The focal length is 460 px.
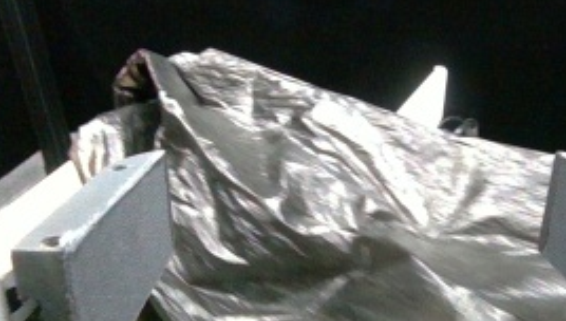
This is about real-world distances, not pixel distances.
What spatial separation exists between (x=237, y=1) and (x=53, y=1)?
628mm

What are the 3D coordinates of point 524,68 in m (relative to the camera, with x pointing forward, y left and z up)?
(1.204, -0.667, 0.253)

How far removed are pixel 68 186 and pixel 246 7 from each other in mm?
907

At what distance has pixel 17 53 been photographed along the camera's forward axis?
146.6cm

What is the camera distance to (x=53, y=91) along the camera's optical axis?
1.585 metres

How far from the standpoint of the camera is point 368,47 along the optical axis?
4.261 feet

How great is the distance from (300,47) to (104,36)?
2.175ft

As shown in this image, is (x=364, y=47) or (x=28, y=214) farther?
(x=364, y=47)

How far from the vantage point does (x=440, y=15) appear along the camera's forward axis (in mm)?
1198

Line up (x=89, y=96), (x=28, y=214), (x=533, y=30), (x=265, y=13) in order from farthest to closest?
1. (x=89, y=96)
2. (x=265, y=13)
3. (x=533, y=30)
4. (x=28, y=214)

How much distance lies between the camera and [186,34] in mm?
1443

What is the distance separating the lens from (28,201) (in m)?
0.567

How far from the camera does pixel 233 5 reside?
4.423 feet

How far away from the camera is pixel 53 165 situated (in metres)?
1.694

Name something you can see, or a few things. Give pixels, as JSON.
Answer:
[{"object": "bag", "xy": [366, 239]}]

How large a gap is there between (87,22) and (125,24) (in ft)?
0.442

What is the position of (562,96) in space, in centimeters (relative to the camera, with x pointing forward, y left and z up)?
(121.4, -78.2, 17.9)
